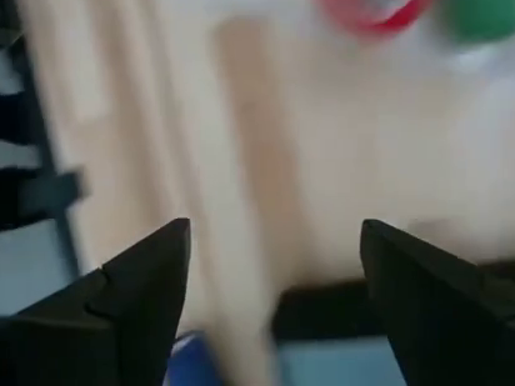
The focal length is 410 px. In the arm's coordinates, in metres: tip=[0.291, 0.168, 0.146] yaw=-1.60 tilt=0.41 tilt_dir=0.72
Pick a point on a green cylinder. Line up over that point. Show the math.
Green cylinder: at (485, 0)
Where the gripper would land: (324, 179)
Gap right in the image ≈ 0.077 m
Gap up in the image ≈ 0.093 m
Image right, in the arm's axes = (cos(yaw), sin(yaw)) = (cos(-1.60), sin(-1.60)) = (-0.029, -1.000)
Image up, in the arm's axes = (-sin(yaw), cos(yaw)) = (1.000, -0.029)
Move = gap right × image right + gap up × image up = 0.077 × (-0.029, -1.000) + 0.093 × (1.000, -0.029) = (0.091, -0.080) m
Target = tip + move = (0.291, 0.168) + (0.091, -0.080) = (0.382, 0.088) m
Distance to move = √(0.091² + (-0.080)²) = 0.121 m
Lined up before the move (within 0.02 m)? 0.121 ≥ 0.02, so no
